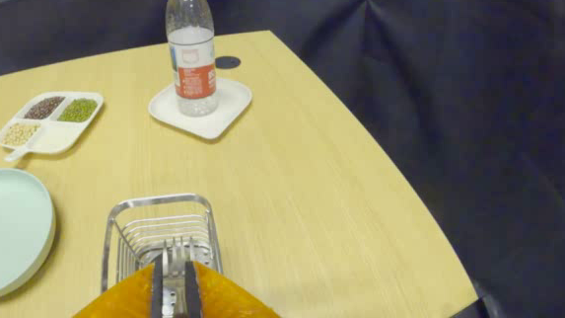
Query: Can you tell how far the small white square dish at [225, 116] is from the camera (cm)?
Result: About 44.4 cm.
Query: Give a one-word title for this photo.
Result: Tabletop
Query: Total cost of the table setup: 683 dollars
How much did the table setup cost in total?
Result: 683 dollars
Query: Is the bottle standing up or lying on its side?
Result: Standing upright
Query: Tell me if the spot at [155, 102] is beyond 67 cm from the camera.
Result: No.
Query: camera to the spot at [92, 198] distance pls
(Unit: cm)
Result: The camera is 31.2 cm from the spot at [92, 198].
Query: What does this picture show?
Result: A gripper with orange parts reaches toward a metal wire basket on a light wooden table that also holds a plastic bottle on a white dish, a divided dish of beans or grains, and a pale green plate.
